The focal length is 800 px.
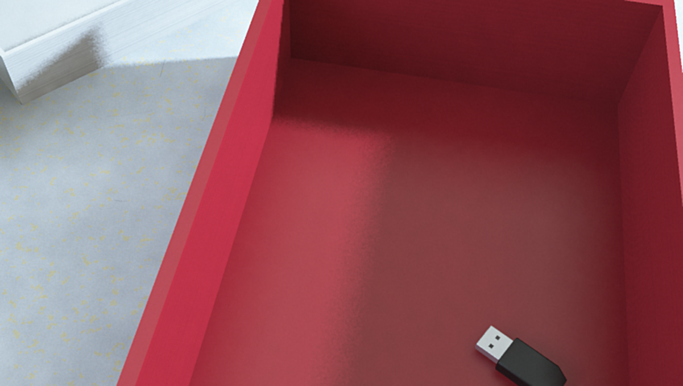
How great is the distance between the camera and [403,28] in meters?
0.433

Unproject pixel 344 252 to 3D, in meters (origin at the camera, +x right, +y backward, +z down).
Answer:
(0.001, -0.386, 0.029)

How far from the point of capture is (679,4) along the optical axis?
1.674 feet

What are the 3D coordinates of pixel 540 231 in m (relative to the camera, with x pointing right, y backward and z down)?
(0.098, -0.397, 0.019)

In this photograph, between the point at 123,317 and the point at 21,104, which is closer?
the point at 123,317

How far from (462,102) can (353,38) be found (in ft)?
0.231

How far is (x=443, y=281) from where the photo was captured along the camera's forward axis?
0.378 metres

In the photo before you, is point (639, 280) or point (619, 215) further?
point (619, 215)

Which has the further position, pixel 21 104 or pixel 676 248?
pixel 21 104

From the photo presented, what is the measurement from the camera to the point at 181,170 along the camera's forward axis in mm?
417

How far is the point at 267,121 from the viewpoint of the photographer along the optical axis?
426 mm

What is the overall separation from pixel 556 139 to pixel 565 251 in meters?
0.072

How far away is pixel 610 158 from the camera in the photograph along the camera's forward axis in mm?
427

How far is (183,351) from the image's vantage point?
32.4 cm

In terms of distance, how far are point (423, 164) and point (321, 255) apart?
0.255ft

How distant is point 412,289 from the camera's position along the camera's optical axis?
375 mm

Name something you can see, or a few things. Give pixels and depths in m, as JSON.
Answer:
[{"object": "plug", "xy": [519, 360], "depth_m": 0.346}]
